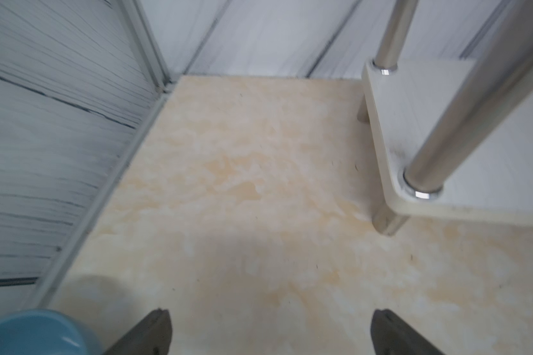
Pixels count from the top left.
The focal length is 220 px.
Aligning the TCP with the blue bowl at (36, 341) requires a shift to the left.
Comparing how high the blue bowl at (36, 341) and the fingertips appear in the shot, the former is lower.
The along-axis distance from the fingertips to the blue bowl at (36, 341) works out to 3 centimeters.
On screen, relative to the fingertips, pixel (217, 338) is lower.
